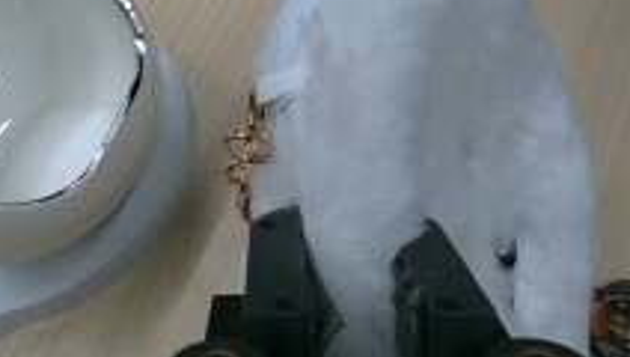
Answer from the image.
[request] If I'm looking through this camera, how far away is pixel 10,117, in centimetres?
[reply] 28.7 centimetres
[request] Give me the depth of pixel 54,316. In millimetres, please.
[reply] 269 millimetres
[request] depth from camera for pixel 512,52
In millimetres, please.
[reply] 147 millimetres
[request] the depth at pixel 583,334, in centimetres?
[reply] 14.8 centimetres
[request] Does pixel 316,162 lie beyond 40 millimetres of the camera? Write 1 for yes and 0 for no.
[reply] 1
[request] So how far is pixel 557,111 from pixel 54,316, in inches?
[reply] 8.5 inches
